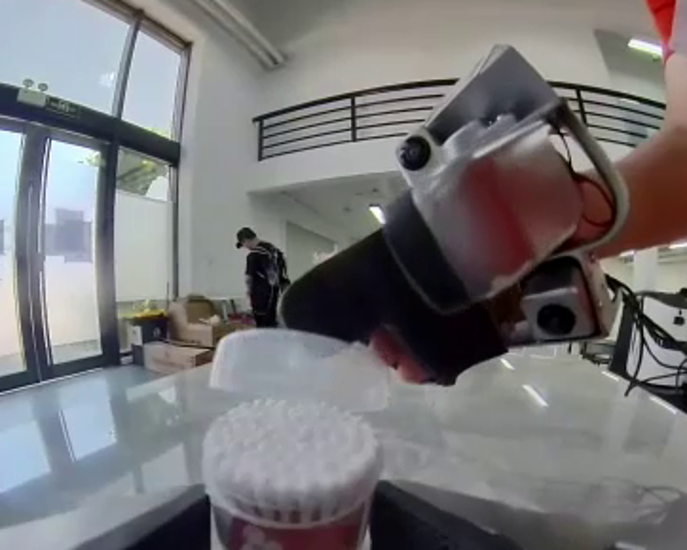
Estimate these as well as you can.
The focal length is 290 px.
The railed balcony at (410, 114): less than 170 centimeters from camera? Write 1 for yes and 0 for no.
0
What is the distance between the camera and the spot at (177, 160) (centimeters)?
300.7 centimeters
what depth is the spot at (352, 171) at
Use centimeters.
364.0 centimeters
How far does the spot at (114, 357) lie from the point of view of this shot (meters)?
2.142 meters
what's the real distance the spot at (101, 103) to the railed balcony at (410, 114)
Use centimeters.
336.3 centimeters
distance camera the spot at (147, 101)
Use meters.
2.622 meters
